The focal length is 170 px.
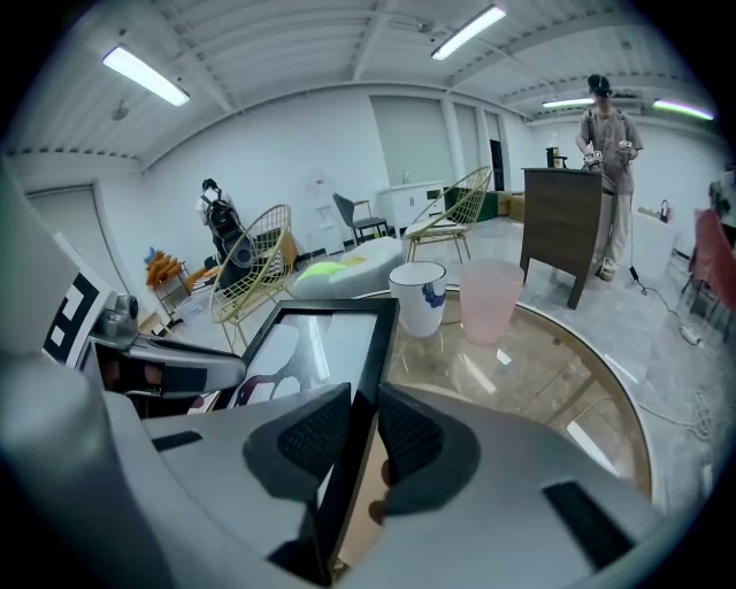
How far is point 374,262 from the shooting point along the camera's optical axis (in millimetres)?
942

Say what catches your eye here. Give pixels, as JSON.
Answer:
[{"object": "white cup", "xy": [416, 298]}, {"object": "person", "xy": [603, 148]}]

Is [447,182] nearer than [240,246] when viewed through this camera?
No

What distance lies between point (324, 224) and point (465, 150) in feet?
10.944

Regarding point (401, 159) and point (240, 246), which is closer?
point (240, 246)

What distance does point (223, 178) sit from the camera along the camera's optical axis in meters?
1.843

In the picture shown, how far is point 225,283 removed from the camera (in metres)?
1.917

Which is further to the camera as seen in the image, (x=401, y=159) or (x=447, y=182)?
(x=447, y=182)

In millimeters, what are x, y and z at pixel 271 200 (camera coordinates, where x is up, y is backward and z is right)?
(1513, -2231, -1430)

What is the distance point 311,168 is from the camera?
2.170 meters

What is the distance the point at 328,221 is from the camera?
2388mm

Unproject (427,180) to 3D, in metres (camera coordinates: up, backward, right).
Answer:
(2.282, -2.804, 1.152)

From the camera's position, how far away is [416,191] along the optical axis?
2.322m

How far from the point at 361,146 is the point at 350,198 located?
2.843 feet

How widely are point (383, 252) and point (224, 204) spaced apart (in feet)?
6.148

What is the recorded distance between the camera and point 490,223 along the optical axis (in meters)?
2.487

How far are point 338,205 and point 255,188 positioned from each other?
1544mm

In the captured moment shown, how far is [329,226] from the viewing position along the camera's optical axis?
2.424 meters
